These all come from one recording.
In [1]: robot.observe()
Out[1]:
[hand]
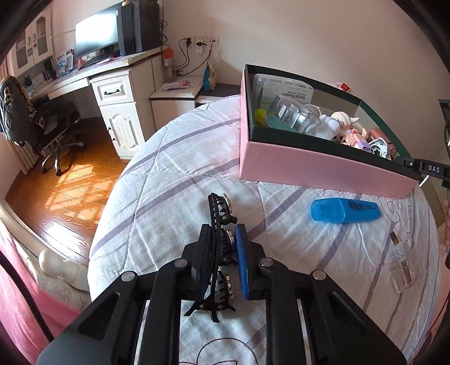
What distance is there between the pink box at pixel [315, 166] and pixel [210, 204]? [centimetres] 10.1 centimetres.
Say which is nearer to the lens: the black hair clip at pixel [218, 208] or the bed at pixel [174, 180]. The black hair clip.
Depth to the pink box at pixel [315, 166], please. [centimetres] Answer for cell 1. 14.2 centimetres.
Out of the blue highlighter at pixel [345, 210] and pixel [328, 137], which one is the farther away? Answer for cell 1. Pixel [328, 137].
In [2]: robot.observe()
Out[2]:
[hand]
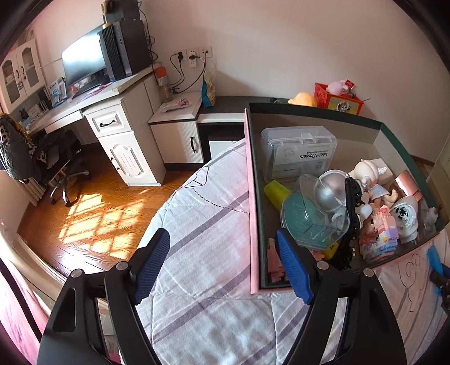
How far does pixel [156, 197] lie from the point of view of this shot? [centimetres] 110.6 centimetres.
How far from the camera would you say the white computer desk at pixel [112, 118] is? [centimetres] 71.8 centimetres.
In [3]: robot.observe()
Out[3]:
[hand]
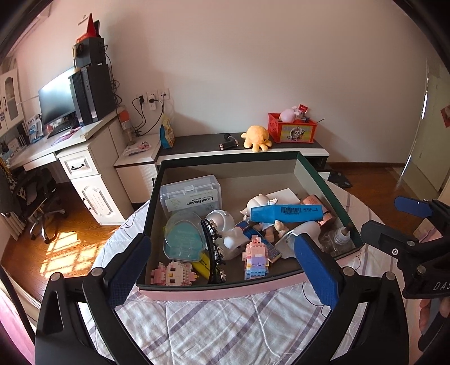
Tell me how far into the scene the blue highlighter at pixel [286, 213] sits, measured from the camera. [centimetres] 21.3 centimetres.
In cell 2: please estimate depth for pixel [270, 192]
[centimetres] 17.6 centimetres.
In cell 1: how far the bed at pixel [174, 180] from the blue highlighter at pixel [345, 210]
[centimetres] 16.0 centimetres.
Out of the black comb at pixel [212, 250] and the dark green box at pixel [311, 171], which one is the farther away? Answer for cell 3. The dark green box.
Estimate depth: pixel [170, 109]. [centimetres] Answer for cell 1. 97.7 centimetres.
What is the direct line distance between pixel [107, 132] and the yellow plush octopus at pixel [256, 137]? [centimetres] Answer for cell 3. 94.9 centimetres.
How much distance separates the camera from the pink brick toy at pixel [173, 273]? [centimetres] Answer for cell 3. 17.8 centimetres.
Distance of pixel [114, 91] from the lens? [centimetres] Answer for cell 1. 71.4 centimetres.
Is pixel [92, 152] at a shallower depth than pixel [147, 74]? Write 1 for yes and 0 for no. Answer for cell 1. 0
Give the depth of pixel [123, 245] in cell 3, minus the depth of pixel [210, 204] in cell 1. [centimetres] 10.0 centimetres.
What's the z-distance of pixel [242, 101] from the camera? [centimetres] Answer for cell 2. 106.0 centimetres.
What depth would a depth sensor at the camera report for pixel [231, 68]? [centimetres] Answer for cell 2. 97.6 centimetres.
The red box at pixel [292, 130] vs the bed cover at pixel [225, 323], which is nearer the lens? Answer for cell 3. The bed cover.
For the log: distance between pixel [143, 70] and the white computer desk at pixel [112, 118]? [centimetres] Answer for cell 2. 37.2 centimetres.
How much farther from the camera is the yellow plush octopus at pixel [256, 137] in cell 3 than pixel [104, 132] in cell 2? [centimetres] 25.6 centimetres.
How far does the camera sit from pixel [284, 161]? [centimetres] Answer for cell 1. 14.2 centimetres.
